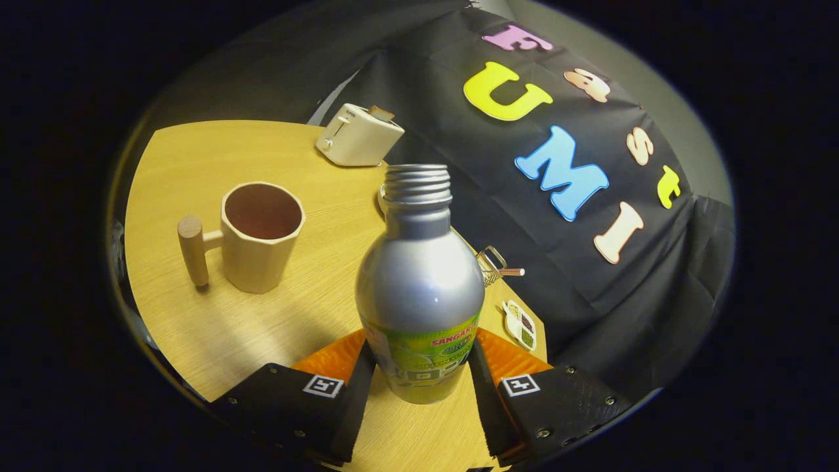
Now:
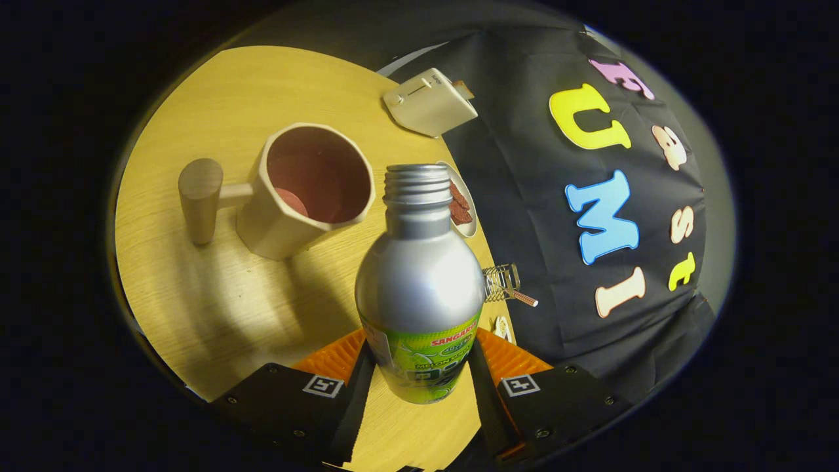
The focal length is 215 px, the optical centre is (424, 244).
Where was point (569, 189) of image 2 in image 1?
[518, 161]
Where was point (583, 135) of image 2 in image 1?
[506, 109]
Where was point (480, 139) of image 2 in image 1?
[421, 151]
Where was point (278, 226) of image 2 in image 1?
[244, 250]
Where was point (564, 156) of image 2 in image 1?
[500, 134]
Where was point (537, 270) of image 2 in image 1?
[528, 247]
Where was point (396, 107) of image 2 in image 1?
[330, 150]
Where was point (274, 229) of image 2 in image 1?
[243, 254]
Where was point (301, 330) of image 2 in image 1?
[295, 344]
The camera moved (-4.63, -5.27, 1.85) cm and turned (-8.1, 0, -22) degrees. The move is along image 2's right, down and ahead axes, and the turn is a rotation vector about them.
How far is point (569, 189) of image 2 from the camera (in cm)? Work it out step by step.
In image 1: (518, 161)
Lens distortion: too large to triangulate
Depth ≈ 57.5 cm
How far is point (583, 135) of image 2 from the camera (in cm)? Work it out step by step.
In image 1: (506, 109)
Lens distortion: too large to triangulate
Depth ≈ 49.2 cm
